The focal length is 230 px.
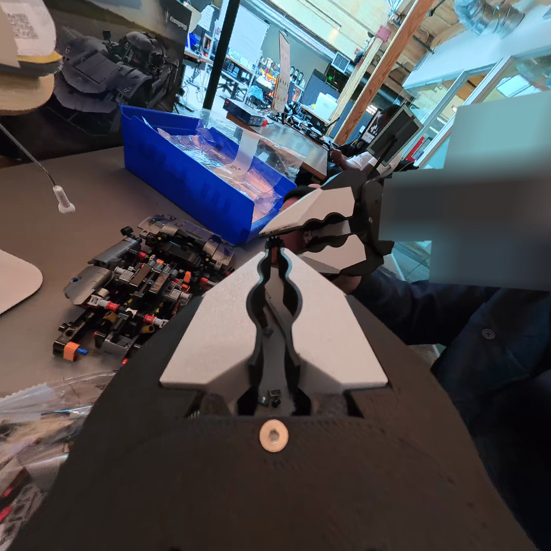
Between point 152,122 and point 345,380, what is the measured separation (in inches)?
21.88

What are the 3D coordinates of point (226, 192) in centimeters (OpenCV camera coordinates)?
(-7.8, -13.3, 37.0)

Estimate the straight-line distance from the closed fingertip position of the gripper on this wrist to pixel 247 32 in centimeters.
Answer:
596.5

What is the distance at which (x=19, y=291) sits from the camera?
218 millimetres

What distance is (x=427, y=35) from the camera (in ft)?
15.475

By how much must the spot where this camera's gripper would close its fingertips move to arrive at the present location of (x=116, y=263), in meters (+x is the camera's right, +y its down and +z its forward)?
(-0.158, 0.003, 0.078)

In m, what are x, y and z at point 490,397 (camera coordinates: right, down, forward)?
(0.259, 0.147, 0.279)

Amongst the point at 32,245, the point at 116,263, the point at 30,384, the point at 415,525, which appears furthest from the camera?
the point at 32,245

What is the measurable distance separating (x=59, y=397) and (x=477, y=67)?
210.56 inches

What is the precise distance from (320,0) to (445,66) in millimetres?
2813

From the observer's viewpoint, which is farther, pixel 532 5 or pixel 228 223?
pixel 532 5

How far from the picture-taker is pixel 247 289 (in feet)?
0.323

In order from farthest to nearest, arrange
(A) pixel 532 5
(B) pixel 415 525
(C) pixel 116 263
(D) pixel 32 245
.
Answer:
(A) pixel 532 5, (D) pixel 32 245, (C) pixel 116 263, (B) pixel 415 525

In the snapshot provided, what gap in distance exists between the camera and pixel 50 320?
8.50 inches

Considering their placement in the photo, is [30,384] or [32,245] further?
[32,245]

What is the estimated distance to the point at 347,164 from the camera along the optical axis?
1994 mm

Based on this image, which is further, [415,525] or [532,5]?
[532,5]

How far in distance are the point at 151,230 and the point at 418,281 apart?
0.426 metres

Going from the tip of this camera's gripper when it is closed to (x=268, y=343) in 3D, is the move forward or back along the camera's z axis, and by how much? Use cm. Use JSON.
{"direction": "forward", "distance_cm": 16.3}

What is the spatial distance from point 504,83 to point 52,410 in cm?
508.5

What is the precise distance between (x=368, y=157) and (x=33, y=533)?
2.403m

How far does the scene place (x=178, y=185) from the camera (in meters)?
0.407

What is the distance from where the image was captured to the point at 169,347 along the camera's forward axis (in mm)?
73

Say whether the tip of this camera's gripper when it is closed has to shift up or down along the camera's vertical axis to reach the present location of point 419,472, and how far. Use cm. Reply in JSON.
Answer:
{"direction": "down", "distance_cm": 5.3}

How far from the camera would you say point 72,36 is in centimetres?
31.3

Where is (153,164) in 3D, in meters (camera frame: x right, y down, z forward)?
(-0.215, -0.195, 0.406)

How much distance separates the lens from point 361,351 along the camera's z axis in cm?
7.2
